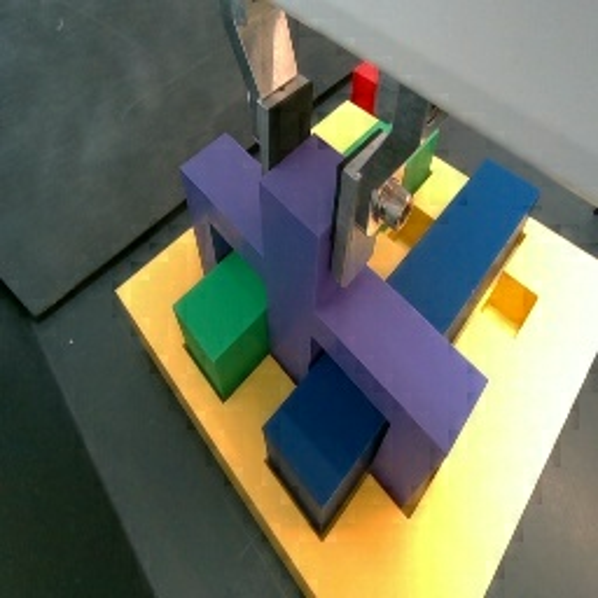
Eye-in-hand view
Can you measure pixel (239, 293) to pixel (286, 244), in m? Straight line: 0.061 metres.
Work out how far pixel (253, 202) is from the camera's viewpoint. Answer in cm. It's roughly 17.9 centimetres from the lens.
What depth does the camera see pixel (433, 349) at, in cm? Pixel (433, 349) sits about 14.3 centimetres away.
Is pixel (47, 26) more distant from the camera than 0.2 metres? Yes
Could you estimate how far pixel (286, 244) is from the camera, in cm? I'd say 14.2 centimetres.
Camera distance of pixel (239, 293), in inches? Estimated at 7.7 inches.
